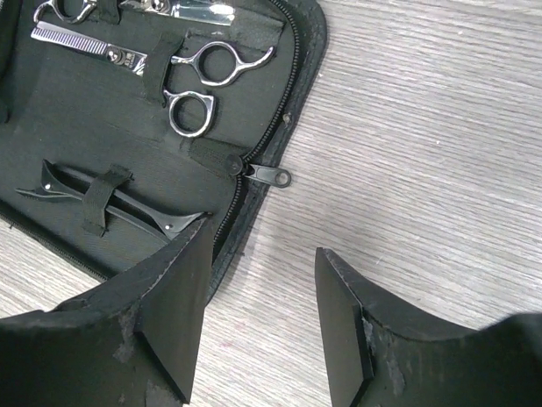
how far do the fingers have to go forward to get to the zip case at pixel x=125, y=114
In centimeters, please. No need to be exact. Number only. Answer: 11
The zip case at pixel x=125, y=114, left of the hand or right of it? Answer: left
